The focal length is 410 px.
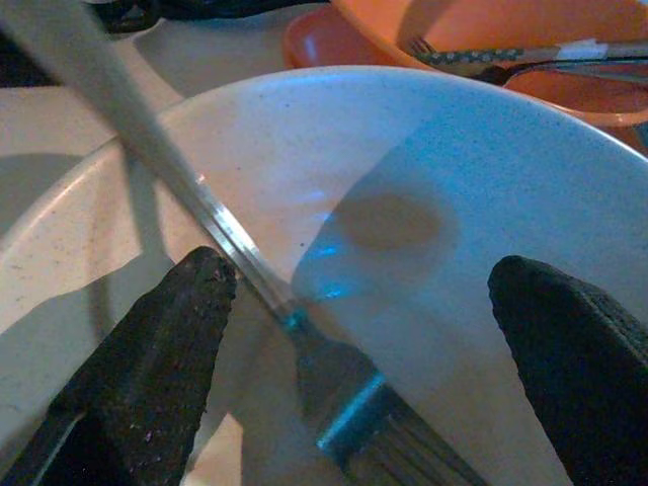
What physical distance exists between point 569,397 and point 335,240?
0.078 metres

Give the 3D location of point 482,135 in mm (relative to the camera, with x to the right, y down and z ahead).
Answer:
(47, -31, 119)

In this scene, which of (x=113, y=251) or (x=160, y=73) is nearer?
(x=113, y=251)

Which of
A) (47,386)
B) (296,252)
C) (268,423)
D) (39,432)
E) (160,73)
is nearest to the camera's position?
(39,432)

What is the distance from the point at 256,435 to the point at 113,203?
0.070m

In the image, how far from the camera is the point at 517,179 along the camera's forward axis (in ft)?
0.389

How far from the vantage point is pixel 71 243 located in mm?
93

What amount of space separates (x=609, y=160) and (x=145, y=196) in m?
0.123

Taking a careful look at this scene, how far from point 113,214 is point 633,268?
0.133m

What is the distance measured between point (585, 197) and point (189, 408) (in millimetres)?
111

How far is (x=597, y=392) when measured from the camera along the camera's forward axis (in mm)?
68

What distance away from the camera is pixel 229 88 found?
10.8cm

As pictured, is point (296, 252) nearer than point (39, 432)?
No

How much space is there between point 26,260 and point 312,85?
81 mm

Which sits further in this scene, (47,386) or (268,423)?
(268,423)

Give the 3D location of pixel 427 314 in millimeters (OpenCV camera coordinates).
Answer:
(33, 23, 129)

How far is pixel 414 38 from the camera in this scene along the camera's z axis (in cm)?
22.4

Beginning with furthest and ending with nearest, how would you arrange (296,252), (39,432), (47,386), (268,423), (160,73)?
(160,73) > (296,252) > (268,423) > (47,386) > (39,432)

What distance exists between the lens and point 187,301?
0.260 feet

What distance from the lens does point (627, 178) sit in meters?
0.105

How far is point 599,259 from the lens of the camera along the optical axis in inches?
4.26

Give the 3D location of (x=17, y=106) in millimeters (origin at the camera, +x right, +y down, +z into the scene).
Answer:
(-140, -62, 187)

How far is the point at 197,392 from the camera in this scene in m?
0.075
